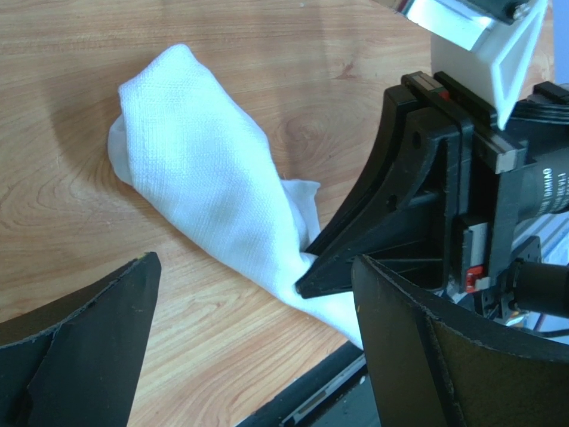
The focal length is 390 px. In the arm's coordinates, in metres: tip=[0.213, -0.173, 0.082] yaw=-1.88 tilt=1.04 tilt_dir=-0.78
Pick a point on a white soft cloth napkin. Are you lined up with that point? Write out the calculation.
White soft cloth napkin: at (189, 150)
Spot straight below the gripper: (170, 250)
Gap right in the picture ≈ -0.008 m (measured in the arm's xy plane; from this camera angle, the point appears right of the landing spot)
Gap up in the picture ≈ 0.049 m
Picture right, in the arm's axes = (cos(yaw), sin(yaw)) = (cos(-1.88), sin(-1.88)) = (-0.304, -0.953)
Picture up, in the arm's axes = (-sin(yaw), cos(yaw)) = (0.953, -0.304)
Move = gap right · picture right + gap up · picture up = -0.008 · (-0.304, -0.953) + 0.049 · (0.953, -0.304) = (0.049, -0.007) m
New position = tip + move = (0.213, -0.173) + (0.049, -0.007) = (0.262, -0.180) m
Length of the move = √(0.049² + (-0.007)²) = 0.049 m
Lined up (within 0.02 m)? 0.049 ≥ 0.02, so no
